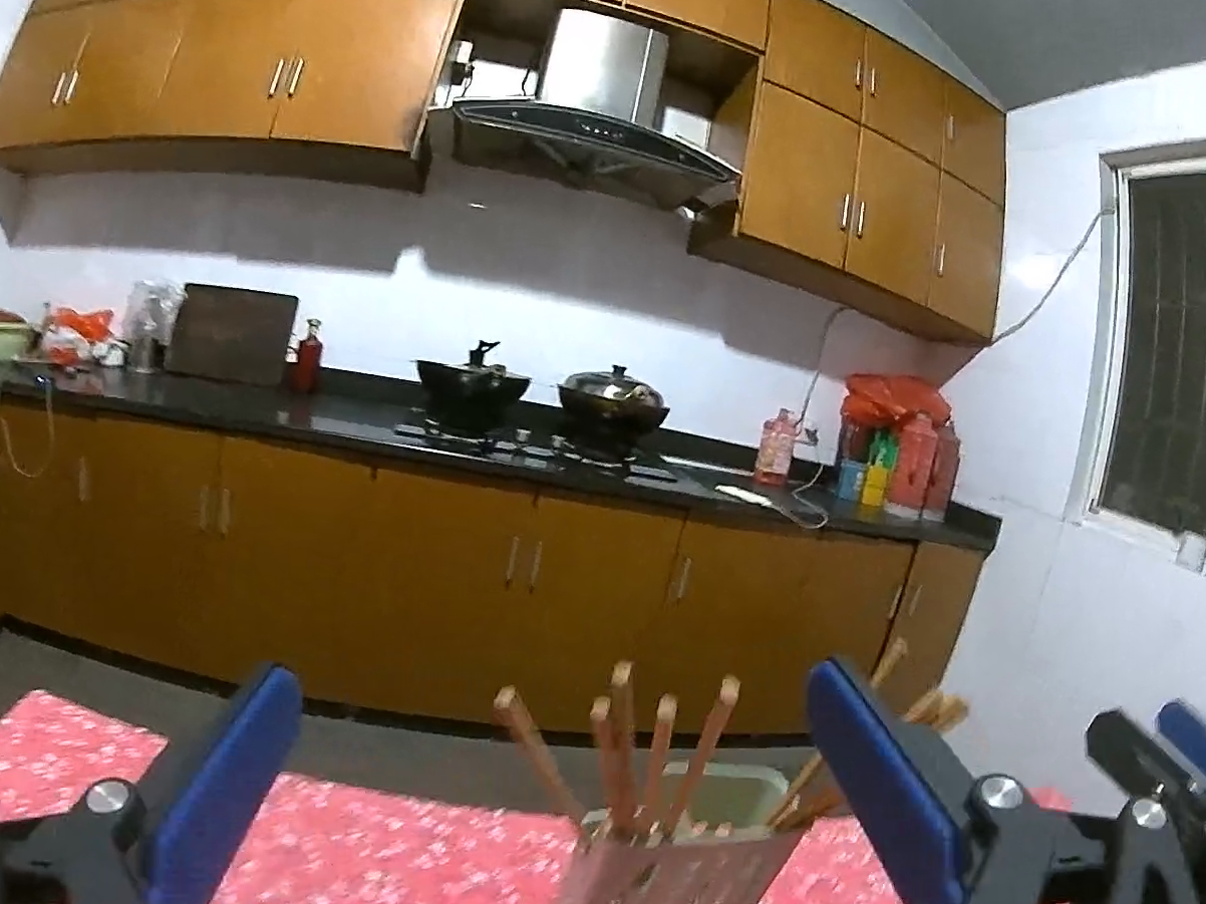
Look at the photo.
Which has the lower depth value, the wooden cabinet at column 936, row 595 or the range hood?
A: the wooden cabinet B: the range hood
B
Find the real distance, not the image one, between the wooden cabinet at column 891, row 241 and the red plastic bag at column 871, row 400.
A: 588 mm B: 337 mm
A
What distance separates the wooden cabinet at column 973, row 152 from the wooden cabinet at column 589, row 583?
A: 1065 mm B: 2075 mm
B
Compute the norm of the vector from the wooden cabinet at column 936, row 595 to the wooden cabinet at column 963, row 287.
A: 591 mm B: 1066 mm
B
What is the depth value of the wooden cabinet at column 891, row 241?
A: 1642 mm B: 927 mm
A
